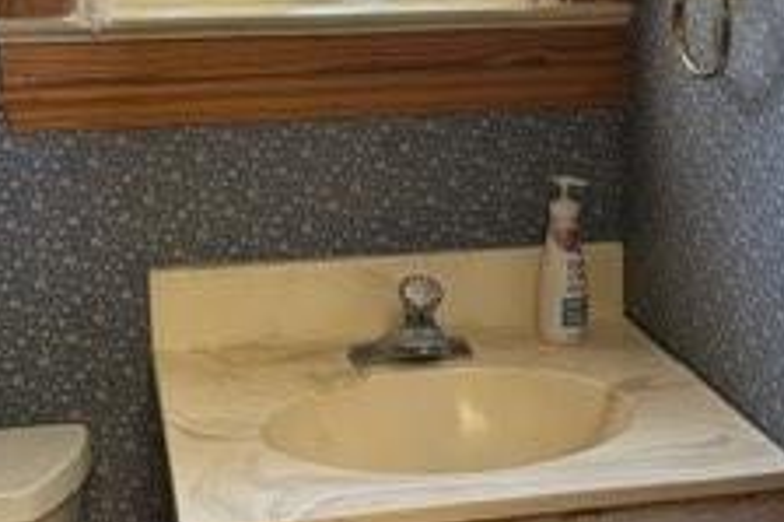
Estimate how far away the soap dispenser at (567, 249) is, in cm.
212.3
